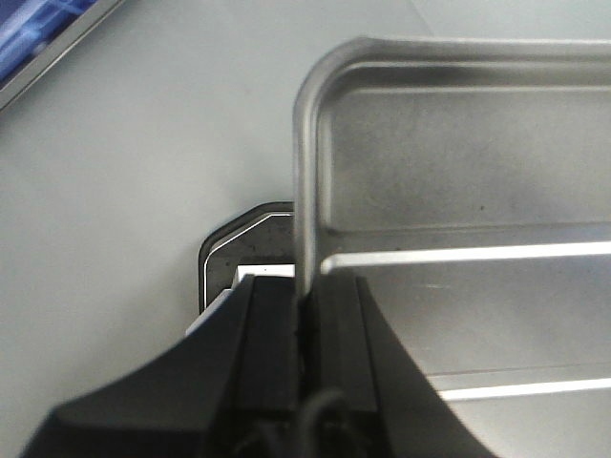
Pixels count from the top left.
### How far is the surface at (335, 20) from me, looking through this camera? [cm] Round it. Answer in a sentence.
The surface at (335, 20) sits about 96 centimeters away.

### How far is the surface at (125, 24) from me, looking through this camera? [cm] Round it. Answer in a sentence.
The surface at (125, 24) sits about 93 centimeters away.

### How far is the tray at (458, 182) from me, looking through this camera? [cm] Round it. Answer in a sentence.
The tray at (458, 182) sits about 14 centimeters away.

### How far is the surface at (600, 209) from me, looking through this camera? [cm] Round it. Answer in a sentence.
The surface at (600, 209) sits about 15 centimeters away.

